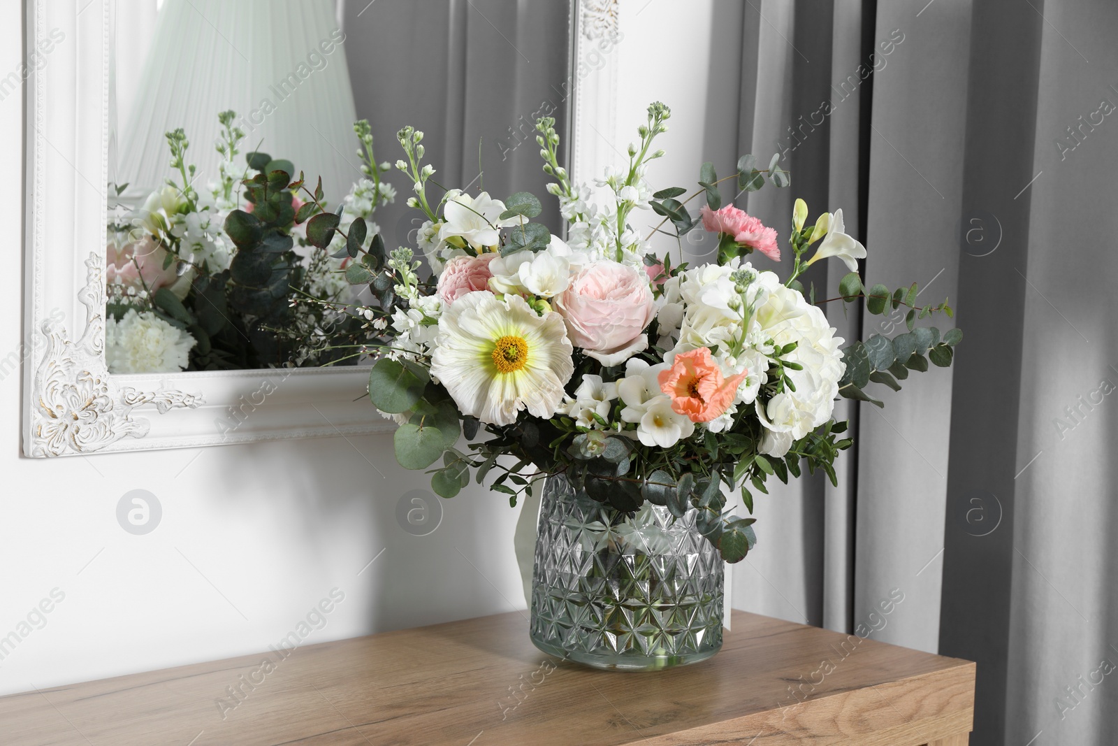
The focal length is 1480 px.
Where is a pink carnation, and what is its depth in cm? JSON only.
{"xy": [741, 229], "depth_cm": 115.3}
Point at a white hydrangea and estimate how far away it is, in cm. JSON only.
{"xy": [754, 346], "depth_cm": 106.7}
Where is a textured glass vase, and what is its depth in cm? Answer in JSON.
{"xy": [623, 584], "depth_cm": 116.6}
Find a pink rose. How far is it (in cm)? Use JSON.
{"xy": [607, 311], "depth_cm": 108.0}
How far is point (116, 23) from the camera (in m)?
1.142
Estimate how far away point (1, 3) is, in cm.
109.9
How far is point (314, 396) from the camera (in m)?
1.270
